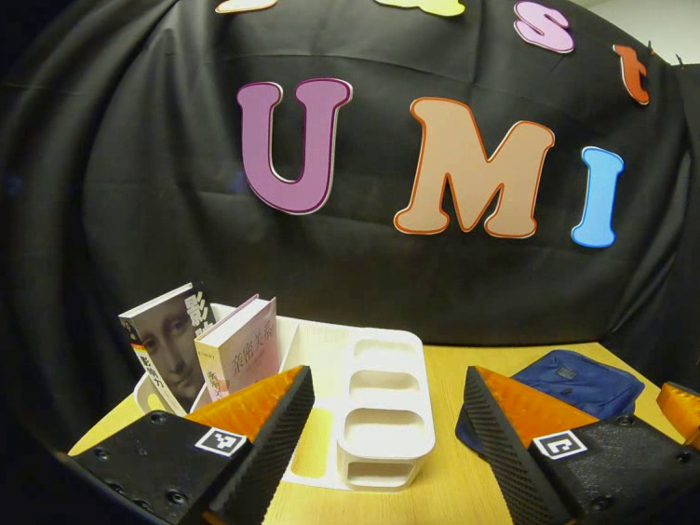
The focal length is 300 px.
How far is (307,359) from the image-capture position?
1.447 feet

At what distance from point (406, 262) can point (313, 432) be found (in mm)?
414

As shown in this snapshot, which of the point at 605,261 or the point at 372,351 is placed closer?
the point at 372,351

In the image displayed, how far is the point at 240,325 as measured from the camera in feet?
1.060

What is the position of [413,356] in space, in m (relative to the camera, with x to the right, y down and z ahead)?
(0.081, 0.144, 0.371)

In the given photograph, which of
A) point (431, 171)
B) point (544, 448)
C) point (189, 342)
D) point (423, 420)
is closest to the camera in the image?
point (544, 448)

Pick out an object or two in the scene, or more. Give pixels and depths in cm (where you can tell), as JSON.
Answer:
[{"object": "wooden table", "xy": [440, 517]}, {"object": "navy schoolbag", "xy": [575, 379]}, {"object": "white bookshelf", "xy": [380, 406], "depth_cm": 29.1}]

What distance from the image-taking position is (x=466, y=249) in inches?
22.99

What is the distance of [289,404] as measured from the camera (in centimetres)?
11.3

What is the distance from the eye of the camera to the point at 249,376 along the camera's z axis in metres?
0.341

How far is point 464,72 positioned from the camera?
440 millimetres

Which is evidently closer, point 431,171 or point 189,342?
point 189,342

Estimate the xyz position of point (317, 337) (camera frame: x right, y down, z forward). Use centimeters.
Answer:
(-5.0, 12.6, 42.9)

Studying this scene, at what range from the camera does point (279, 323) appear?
1.416ft

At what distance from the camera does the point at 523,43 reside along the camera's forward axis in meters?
0.396

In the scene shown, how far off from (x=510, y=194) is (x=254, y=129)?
0.538 metres

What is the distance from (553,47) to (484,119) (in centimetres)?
32.8

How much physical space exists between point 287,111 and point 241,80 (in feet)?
0.464
